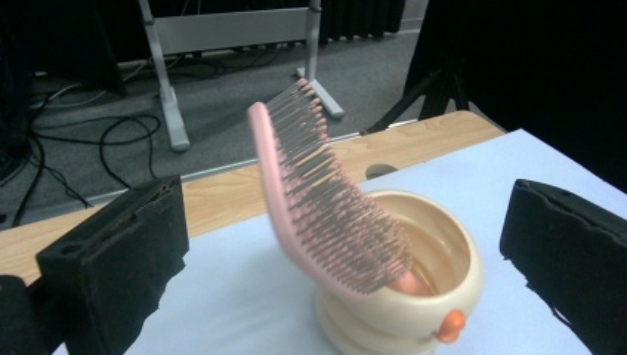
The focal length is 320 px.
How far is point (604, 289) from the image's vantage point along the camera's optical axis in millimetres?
64

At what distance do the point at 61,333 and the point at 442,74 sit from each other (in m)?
1.48

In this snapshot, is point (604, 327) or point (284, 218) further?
point (284, 218)

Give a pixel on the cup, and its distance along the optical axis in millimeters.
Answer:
(414,301), 172 millimeters

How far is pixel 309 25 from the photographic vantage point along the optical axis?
155.0 centimetres

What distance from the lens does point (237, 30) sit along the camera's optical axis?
4.828ft

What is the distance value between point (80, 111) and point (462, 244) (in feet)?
5.76

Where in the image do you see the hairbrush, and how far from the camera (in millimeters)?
(318, 200), 114 millimeters

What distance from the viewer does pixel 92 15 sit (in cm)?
115.4

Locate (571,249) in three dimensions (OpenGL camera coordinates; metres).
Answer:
(0.058, -0.016, -0.071)

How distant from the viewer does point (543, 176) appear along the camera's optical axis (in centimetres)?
41.2

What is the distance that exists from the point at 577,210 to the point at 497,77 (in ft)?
4.14

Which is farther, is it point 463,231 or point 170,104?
point 170,104

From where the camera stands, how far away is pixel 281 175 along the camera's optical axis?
0.346ft

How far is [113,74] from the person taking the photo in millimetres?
1300

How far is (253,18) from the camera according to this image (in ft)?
4.79

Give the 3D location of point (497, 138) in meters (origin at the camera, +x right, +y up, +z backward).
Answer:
(0.271, 0.057, -0.466)

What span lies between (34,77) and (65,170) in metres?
0.83

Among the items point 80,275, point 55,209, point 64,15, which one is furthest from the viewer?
point 64,15
